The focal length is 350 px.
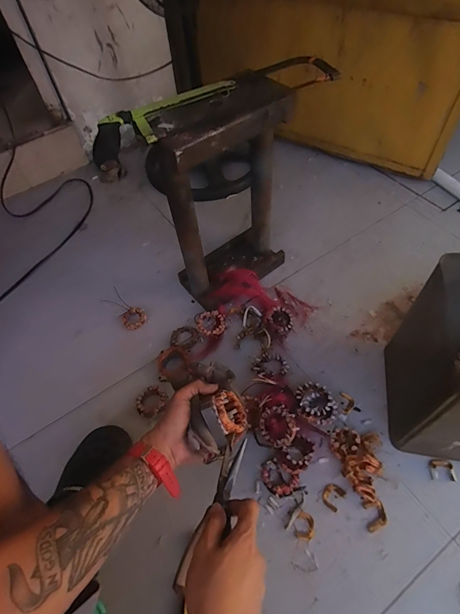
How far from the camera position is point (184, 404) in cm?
50.9

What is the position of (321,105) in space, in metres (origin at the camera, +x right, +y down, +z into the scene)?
(0.275, -0.601, 1.049)

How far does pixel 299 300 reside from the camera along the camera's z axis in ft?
2.868

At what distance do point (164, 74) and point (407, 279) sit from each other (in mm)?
928

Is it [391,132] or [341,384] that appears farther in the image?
[391,132]

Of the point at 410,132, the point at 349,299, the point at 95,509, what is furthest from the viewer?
the point at 410,132

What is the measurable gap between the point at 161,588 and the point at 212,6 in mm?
1420

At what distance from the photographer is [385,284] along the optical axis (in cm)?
88.7

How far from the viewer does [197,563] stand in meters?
0.339

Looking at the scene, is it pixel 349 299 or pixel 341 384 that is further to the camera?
pixel 349 299

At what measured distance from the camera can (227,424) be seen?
505mm

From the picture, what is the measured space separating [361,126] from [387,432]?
87.7 centimetres

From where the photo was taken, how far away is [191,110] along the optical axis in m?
0.563

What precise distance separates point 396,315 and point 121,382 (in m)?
0.660

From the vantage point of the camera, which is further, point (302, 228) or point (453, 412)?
point (302, 228)

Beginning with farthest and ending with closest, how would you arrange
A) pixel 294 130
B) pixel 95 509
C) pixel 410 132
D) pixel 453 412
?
pixel 294 130 > pixel 410 132 > pixel 453 412 > pixel 95 509

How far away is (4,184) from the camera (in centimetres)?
115.1

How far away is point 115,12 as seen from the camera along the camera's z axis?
955 millimetres

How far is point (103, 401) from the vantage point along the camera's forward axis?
2.505ft

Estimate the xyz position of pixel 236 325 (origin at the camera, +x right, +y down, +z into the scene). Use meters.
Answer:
(0.015, 0.043, 0.839)

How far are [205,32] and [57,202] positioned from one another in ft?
2.303

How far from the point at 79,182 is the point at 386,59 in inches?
38.69

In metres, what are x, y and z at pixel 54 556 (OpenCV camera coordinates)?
(-0.165, 0.234, 0.332)
